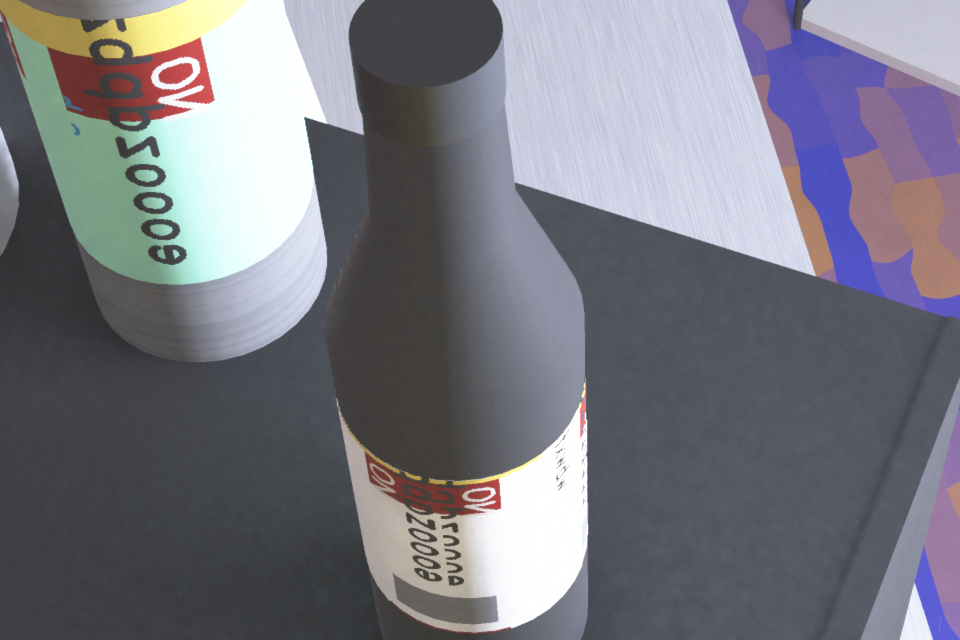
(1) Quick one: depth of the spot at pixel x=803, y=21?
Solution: 2.504m
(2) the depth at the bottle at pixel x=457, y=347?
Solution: 0.435m
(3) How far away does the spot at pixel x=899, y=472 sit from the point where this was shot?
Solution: 0.594m
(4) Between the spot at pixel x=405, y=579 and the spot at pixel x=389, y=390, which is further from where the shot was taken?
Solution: the spot at pixel x=405, y=579
